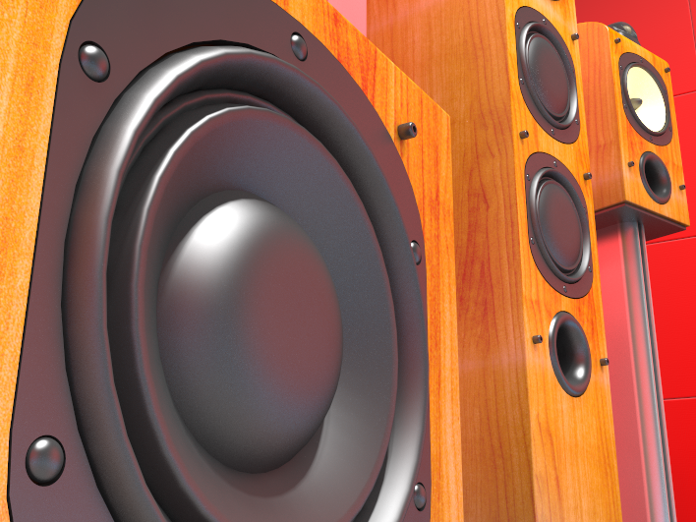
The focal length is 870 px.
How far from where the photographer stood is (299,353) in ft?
1.23

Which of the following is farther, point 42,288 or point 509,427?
point 509,427

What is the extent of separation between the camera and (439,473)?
0.49m

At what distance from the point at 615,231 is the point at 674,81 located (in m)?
1.55

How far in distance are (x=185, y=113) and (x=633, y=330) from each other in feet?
4.25

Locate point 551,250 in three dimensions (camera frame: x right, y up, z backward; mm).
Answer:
(243, 13, -1034)

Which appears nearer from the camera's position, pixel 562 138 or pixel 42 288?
pixel 42 288

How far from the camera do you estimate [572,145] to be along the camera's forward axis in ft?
3.76

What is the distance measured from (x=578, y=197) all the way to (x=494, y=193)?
0.15 m

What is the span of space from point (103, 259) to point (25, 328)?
3 centimetres

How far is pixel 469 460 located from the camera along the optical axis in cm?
96

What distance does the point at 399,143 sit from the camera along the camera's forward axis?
0.51 m

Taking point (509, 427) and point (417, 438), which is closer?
point (417, 438)

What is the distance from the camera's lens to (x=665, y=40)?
295 cm

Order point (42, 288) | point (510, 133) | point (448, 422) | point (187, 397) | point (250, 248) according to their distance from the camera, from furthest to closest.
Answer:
point (510, 133) → point (448, 422) → point (250, 248) → point (187, 397) → point (42, 288)

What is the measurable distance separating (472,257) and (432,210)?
498 millimetres

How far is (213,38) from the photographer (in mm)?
365

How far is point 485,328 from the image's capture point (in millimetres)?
985

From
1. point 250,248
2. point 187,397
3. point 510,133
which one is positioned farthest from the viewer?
point 510,133

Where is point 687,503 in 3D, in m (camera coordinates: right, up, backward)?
(0.99, -0.71, -2.53)

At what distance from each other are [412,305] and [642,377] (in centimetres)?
112

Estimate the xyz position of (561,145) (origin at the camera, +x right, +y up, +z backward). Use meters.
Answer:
(0.28, 0.15, -1.12)

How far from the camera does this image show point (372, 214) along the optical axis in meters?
0.47
